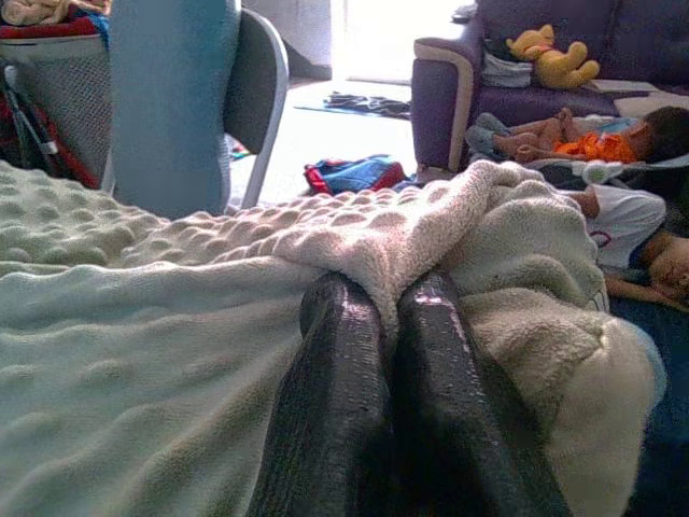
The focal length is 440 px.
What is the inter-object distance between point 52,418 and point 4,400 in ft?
0.052

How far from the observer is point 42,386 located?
106 millimetres

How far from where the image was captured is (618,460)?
0.068 m

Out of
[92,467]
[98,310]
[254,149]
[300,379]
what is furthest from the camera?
[254,149]

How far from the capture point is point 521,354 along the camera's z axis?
73 millimetres

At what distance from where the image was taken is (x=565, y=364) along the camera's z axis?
0.226ft

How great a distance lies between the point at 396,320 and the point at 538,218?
0.061 m

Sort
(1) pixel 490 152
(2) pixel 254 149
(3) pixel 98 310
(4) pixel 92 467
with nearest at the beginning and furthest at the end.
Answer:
(4) pixel 92 467, (3) pixel 98 310, (2) pixel 254 149, (1) pixel 490 152

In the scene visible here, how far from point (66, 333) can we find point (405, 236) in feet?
0.312

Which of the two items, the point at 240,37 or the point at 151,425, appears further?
the point at 240,37

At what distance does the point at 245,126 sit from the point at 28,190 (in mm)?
436

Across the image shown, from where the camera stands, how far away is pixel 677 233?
91.0cm

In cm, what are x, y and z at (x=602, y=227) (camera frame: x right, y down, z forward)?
(53.7, -5.9, 90.6)

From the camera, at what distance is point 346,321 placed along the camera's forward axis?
0.225 ft

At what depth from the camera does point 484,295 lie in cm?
9.8

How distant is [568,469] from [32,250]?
0.212m

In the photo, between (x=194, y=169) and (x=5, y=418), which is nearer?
(x=5, y=418)

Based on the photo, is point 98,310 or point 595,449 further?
point 98,310

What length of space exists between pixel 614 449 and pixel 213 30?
691 mm

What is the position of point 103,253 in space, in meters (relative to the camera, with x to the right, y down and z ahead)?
(-0.110, -0.001, 0.196)

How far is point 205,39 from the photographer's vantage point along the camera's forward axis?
61.6 cm

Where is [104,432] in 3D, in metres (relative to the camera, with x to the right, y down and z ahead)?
(-0.052, 0.038, 0.094)

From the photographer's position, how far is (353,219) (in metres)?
0.130
